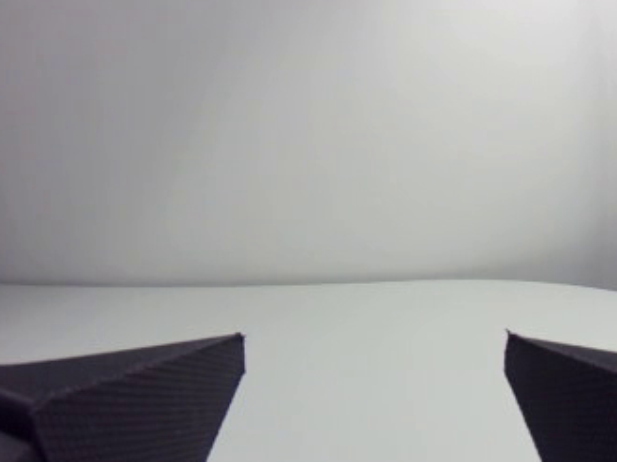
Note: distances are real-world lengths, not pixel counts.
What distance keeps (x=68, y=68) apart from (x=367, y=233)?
729 mm

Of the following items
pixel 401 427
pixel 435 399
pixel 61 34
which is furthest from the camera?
pixel 61 34

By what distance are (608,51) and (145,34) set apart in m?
0.92

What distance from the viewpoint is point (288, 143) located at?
0.76 meters

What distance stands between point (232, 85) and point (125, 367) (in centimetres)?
74.8

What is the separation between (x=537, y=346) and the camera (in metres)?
0.09

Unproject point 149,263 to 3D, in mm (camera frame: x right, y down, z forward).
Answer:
(-330, 66, 842)

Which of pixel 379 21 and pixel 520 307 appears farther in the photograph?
pixel 379 21

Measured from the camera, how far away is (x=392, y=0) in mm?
687

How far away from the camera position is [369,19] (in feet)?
2.29

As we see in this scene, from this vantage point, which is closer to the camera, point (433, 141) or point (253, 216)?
point (433, 141)

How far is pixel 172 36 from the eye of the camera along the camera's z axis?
742 millimetres

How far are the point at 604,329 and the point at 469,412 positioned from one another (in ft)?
0.89

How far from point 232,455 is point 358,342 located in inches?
9.74

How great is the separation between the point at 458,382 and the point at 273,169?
502 mm

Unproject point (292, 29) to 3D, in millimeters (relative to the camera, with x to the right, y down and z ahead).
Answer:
(-40, -364, 717)

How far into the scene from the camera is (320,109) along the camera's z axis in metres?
0.74

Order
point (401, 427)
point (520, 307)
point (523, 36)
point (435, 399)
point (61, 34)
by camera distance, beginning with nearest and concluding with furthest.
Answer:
point (401, 427)
point (435, 399)
point (520, 307)
point (523, 36)
point (61, 34)

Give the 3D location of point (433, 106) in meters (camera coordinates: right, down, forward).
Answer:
(0.218, -0.225, 0.719)

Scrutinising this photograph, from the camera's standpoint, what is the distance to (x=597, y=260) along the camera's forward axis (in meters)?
0.74

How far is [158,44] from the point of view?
747 millimetres

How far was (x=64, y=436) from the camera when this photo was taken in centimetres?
5.1
